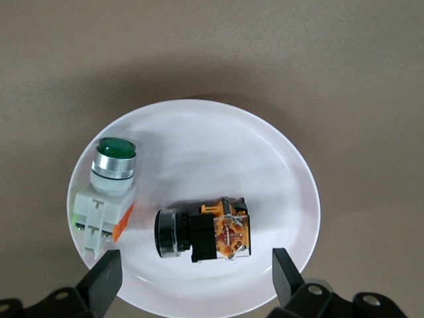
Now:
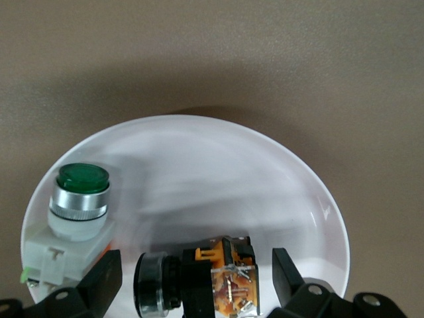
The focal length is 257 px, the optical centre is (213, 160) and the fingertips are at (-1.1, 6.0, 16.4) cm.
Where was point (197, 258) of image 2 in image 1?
[203, 211]
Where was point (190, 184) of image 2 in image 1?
[198, 155]
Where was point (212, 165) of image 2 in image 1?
[215, 141]
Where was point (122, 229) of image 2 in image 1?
[143, 192]
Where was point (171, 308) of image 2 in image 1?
[183, 249]
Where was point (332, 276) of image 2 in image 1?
[307, 228]
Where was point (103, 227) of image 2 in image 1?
[130, 188]
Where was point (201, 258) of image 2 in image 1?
[206, 211]
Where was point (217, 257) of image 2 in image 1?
[218, 210]
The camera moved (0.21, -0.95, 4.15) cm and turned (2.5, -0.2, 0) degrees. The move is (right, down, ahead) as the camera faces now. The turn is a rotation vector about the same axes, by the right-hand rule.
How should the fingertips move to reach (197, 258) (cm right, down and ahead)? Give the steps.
In image 1: (203, 211)
Lens distortion: small
With the camera's turn undone = (203, 211) rotated by (-2.5, 0.2, 0) degrees = (204, 223)
Disparity in y = 223 − 258 = -35 px
Pixels from centre = 223 − 160 = 63 px
Depth = (focal length × move down − pixels from centre × move ahead) ÷ disparity = (257 × (-0.95) − 63 × 4.15) ÷ (-35) = (-244.15 − 261.45) ÷ (-35) = -505.6 ÷ (-35) = 14.4 cm
Right of the camera = (x − centre x) × depth ÷ focal length = (197 − 213) × 14.4 ÷ 257 = -0.9 cm
Down from the camera = (y − centre y) × depth ÷ focal length = (258 − 160) × 14.4 ÷ 257 = 5.5 cm
Offset = (right, down, depth) − fingertips = (-0.9, 5.5, 14.4) − (-1.1, 6.0, 16.4) = (0.2, -0.5, -2.0) cm
Would closing now pinch that exact spot? yes
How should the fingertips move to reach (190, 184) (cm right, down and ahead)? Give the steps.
In image 1: (198, 155)
Lens distortion: small
With the camera's turn undone = (198, 155) rotated by (-2.5, 0.2, 0) degrees = (199, 166)
Disparity in y = 166 − 184 = -18 px
Pixels from centre = 166 − 160 = 6 px
Depth = (focal length × move down − pixels from centre × move ahead) ÷ disparity = (257 × (-0.95) − 6 × 4.15) ÷ (-18) = (-244.15 − 24.9) ÷ (-18) = -269.05 ÷ (-18) = 14.9 cm
Right of the camera = (x − centre x) × depth ÷ focal length = (190 − 213) × 14.9 ÷ 257 = -1.3 cm
Down from the camera = (y − centre y) × depth ÷ focal length = (184 − 160) × 14.9 ÷ 257 = 1.4 cm
Offset = (right, down, depth) − fingertips = (-1.3, 1.4, 14.9) − (-1.1, 6.0, 16.4) = (-0.2, -4.6, -1.5) cm
Would closing now pinch that exact spot? no
